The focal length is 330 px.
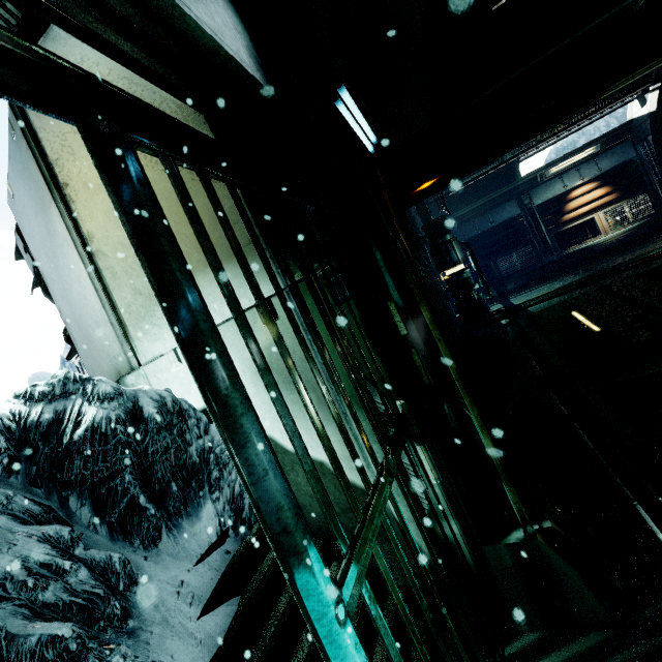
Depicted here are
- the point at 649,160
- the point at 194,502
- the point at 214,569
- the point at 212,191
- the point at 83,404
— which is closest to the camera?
the point at 212,191

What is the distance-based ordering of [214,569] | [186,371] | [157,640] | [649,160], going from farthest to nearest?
[649,160] > [186,371] > [214,569] > [157,640]

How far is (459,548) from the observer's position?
1998 mm

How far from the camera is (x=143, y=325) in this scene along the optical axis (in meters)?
2.80

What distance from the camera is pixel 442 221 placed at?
29.1 ft

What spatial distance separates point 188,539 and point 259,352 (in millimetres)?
1795

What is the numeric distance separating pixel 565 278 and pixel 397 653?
11.2m

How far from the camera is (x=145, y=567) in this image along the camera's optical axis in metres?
1.82

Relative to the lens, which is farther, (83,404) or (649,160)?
(649,160)

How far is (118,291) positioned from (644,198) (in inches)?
606

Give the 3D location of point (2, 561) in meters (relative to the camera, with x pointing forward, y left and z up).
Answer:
(1.29, 1.28, -0.90)

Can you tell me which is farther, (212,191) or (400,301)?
(400,301)

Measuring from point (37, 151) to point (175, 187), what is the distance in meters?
3.05

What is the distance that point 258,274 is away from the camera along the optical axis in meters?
2.33

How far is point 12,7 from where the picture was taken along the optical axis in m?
2.50

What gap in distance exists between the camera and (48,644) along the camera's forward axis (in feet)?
3.96

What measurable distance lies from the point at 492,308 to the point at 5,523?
36.1 feet

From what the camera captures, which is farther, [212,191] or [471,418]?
[471,418]

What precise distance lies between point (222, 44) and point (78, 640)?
8.65 ft

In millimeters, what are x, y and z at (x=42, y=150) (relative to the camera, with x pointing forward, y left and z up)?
(2863, 2492, 1561)

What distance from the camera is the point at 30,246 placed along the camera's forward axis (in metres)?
4.05

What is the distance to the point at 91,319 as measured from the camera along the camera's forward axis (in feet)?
11.1

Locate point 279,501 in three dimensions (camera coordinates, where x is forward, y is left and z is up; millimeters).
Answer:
(886, 137, -456)
